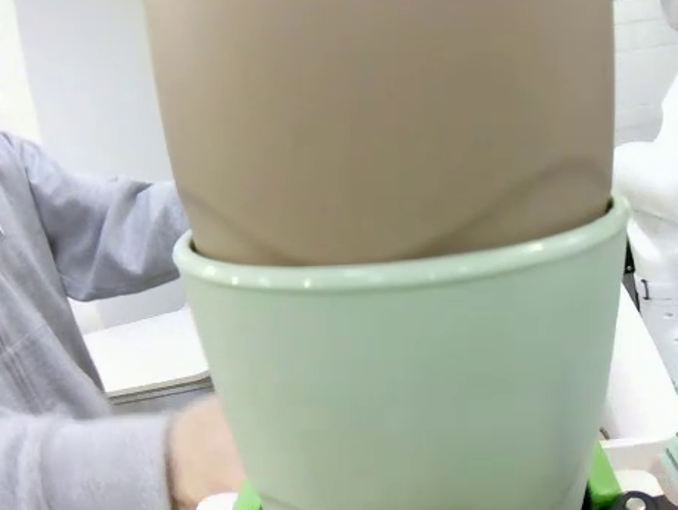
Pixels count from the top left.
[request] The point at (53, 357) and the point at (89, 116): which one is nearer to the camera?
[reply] the point at (53, 357)
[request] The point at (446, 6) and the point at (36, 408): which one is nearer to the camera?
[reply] the point at (446, 6)
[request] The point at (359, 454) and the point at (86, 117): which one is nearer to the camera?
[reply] the point at (359, 454)
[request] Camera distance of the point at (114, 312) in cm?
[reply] 157.1 cm
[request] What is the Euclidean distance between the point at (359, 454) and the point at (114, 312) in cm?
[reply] 166.7 cm
